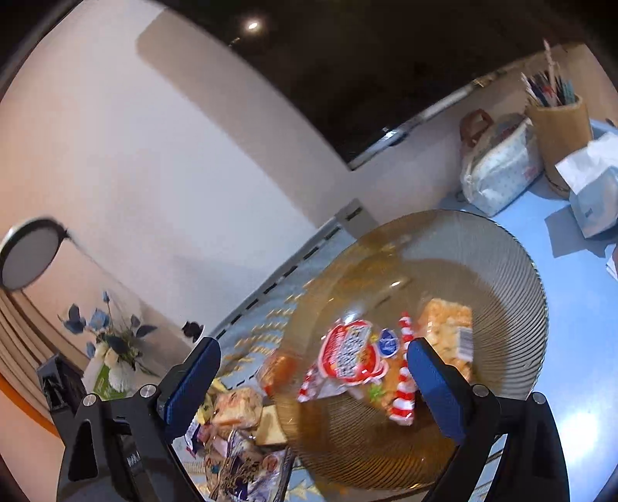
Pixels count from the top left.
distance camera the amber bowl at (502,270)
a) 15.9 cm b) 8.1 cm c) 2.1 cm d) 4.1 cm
a
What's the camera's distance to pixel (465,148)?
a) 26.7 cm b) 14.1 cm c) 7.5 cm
a
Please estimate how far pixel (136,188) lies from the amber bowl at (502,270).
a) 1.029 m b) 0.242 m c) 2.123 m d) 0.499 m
d
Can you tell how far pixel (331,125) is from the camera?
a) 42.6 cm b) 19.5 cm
b
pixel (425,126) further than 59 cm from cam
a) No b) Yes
a
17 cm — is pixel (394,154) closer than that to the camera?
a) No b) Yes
a
